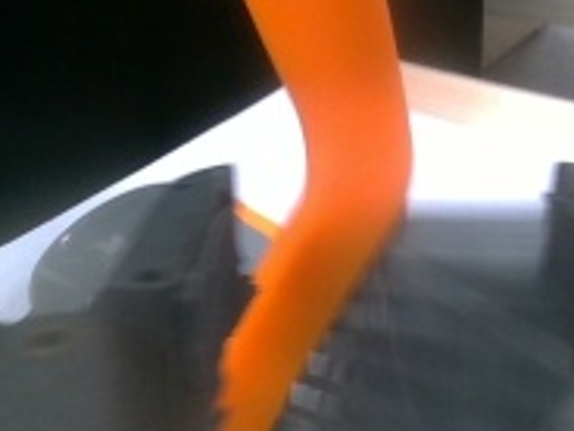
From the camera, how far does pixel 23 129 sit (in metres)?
0.953

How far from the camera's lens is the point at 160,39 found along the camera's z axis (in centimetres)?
103.0

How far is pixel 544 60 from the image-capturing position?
193.8 cm

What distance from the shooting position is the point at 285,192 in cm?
47.5

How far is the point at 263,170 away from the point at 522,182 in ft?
0.615

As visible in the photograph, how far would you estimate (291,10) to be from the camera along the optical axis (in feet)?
0.285

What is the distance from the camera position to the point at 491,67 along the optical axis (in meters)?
1.986

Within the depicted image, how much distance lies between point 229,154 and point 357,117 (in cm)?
45.3

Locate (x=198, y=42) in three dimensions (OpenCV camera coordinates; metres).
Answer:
(-0.139, -0.274, 1.068)

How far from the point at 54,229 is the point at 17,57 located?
50.9cm

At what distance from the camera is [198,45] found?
106.9 cm

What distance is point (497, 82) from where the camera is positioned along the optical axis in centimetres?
190.5

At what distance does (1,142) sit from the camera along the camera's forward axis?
0.941 meters

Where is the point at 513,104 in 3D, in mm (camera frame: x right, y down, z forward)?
(180, -88, 524)

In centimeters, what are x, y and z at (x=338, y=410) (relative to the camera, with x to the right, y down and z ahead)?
(1.0, 3.5, 12.5)
